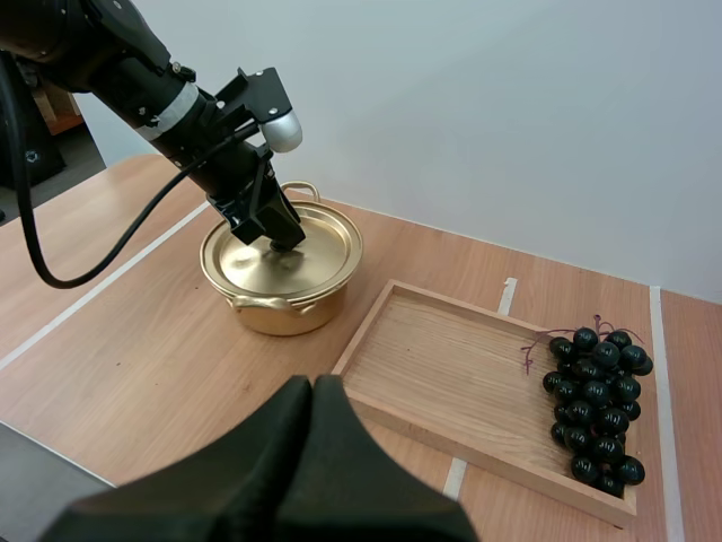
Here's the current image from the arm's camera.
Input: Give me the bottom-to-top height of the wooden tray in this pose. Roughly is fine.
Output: 23 mm
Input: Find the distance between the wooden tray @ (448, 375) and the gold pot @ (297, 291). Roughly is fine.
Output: 167 mm
